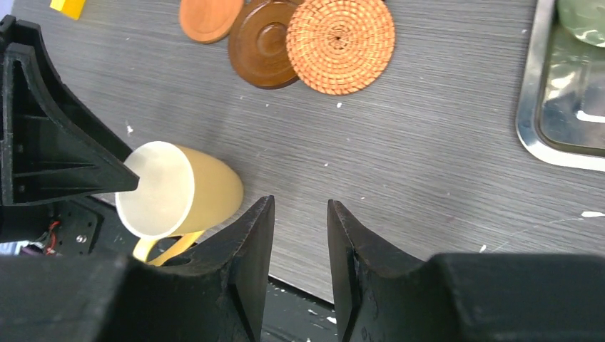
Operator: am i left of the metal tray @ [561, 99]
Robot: Yes.
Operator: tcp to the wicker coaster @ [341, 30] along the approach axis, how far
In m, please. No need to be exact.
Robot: Roughly 0.22 metres.
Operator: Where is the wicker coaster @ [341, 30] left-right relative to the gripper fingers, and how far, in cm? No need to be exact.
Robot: Right: 4 centimetres.
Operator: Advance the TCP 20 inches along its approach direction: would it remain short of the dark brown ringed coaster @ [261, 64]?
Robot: No.
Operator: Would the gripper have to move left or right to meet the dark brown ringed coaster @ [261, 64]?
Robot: Left.
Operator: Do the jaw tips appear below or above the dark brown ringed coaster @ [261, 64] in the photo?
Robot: Below.
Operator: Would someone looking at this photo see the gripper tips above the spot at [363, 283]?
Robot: Yes.
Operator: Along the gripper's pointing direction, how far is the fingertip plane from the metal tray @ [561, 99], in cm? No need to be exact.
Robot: Roughly 13 centimetres.
